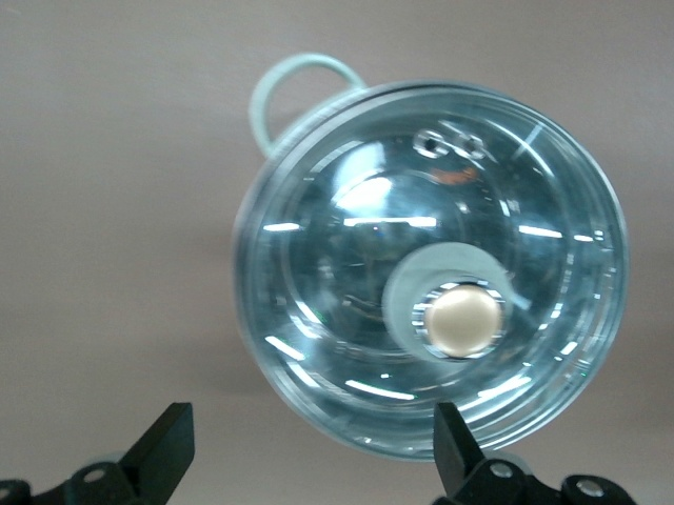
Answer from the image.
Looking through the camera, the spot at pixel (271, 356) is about 26.7 cm away.
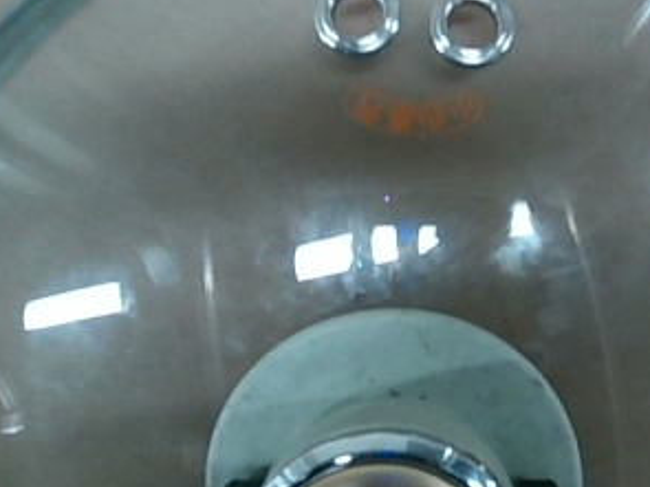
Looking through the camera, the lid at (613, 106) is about 17.2 cm away.
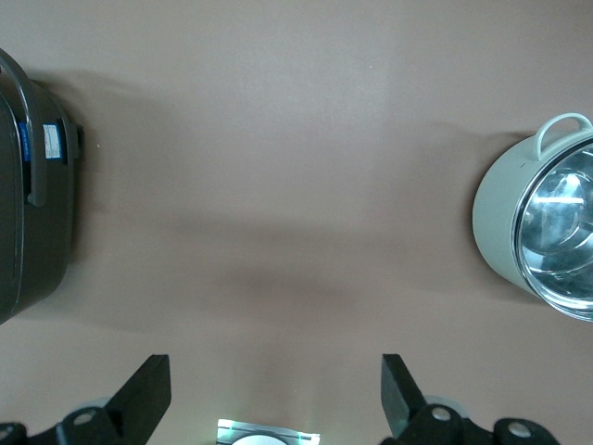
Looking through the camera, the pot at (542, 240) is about 55.2 cm away.
